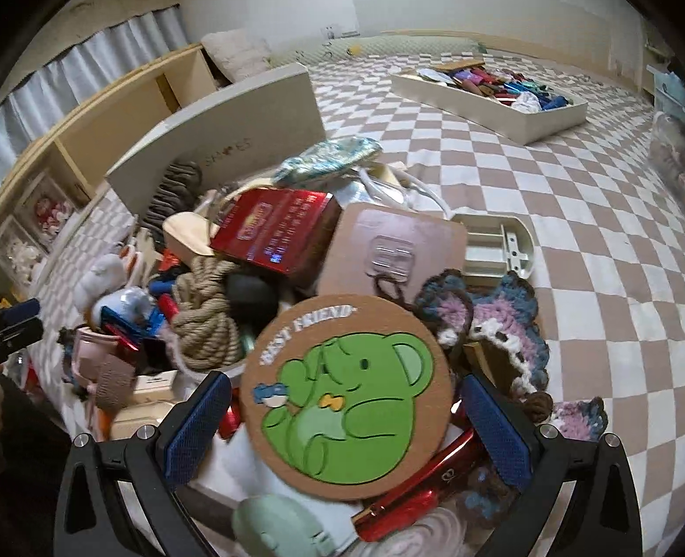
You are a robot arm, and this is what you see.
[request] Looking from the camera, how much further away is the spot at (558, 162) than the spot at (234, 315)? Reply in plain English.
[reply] Estimated 8.2 centimeters.
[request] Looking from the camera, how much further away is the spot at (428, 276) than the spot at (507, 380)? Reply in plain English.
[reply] Estimated 4.1 centimeters.
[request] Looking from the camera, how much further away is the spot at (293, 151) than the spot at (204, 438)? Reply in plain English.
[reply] Estimated 23.5 centimeters.
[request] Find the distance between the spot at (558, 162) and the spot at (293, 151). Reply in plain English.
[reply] I get 32.9 centimeters.
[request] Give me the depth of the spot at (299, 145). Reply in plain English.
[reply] The spot at (299, 145) sits about 30.5 centimeters away.
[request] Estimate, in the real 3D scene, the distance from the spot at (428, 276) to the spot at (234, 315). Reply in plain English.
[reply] Just about 10.8 centimeters.
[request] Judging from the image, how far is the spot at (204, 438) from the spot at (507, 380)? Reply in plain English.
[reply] Close to 12.0 centimeters.
